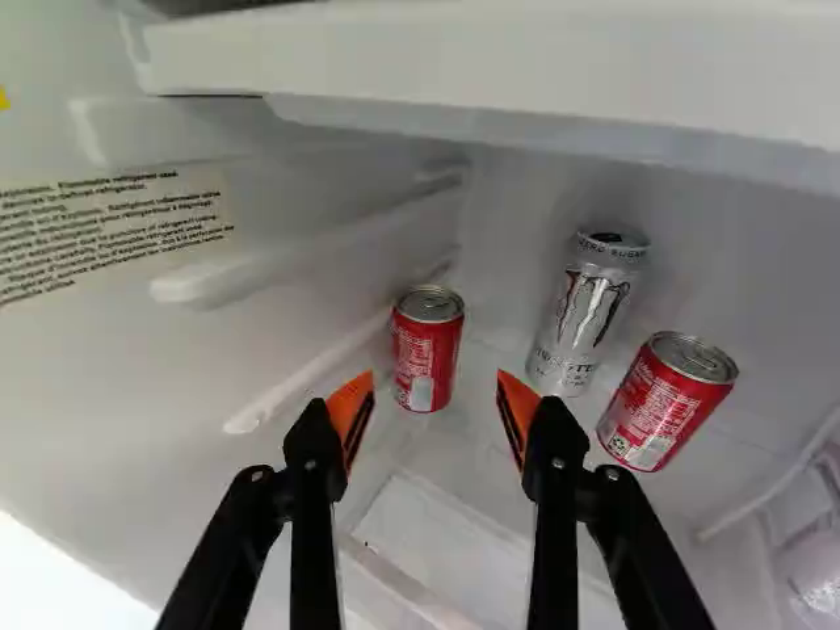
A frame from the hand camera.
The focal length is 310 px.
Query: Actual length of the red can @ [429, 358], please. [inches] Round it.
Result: about 4 in
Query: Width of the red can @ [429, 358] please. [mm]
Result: about 52 mm
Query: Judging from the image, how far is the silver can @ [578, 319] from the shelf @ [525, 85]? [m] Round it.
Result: about 0.23 m
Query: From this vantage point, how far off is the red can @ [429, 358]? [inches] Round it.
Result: about 10 in
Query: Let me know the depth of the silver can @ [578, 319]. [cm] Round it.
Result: about 26 cm
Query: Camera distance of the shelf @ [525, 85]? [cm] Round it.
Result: about 5 cm
